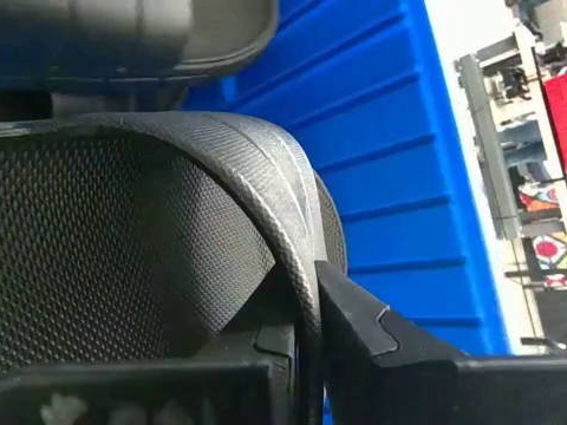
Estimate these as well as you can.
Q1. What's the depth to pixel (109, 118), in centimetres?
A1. approximately 8.7 centimetres

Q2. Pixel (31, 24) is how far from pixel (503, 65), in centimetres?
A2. approximately 299.0 centimetres

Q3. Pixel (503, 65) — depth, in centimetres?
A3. approximately 253.2 centimetres

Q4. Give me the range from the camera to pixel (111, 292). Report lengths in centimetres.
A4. approximately 12.0 centimetres

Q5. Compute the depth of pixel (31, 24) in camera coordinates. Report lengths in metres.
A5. approximately 0.135 metres

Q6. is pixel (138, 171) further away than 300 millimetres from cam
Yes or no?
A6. no

